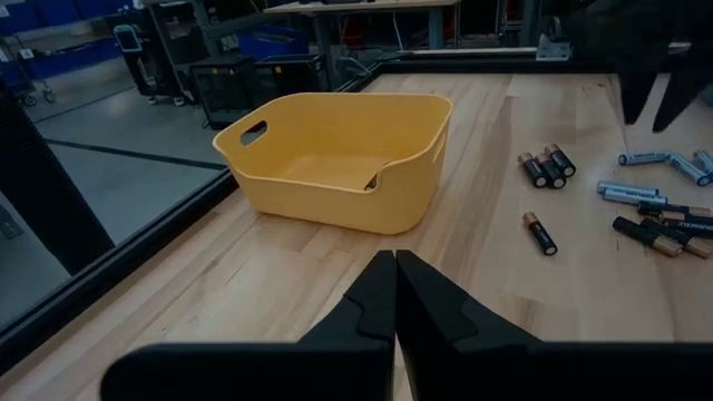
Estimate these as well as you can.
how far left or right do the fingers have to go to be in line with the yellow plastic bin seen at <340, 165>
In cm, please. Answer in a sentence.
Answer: I need to move sideways to line up with the yellow plastic bin seen at <340, 165>, and the move is 3.3 centimeters left.
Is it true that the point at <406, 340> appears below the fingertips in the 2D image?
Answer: Yes.
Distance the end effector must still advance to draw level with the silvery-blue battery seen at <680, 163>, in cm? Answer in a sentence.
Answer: The gripper's remaining advance to be level with the silvery-blue battery seen at <680, 163> is 22.7 centimeters.
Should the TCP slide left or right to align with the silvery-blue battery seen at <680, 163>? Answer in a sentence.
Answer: Relative to the gripper, the silvery-blue battery seen at <680, 163> is on the right.
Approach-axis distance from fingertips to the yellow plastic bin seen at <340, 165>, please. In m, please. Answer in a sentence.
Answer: The yellow plastic bin seen at <340, 165> lies ahead of the gripper tips, along the gripper axis, by 0.307 meters.
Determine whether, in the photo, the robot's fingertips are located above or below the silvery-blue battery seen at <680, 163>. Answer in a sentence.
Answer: The robot's fingertips appear below the silvery-blue battery seen at <680, 163> in the photo.
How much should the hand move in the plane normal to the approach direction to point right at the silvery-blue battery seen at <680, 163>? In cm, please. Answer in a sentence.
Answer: Aligning the claw with the silvery-blue battery seen at <680, 163> in the end effector's frame takes 28.5 centimeters right and 2.2 centimeters down.
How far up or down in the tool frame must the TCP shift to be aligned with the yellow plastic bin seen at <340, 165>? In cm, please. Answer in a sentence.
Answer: For the arm to point straight at the yellow plastic bin seen at <340, 165>, its up/down shift in the gripper frame is 4.4 centimeters down.
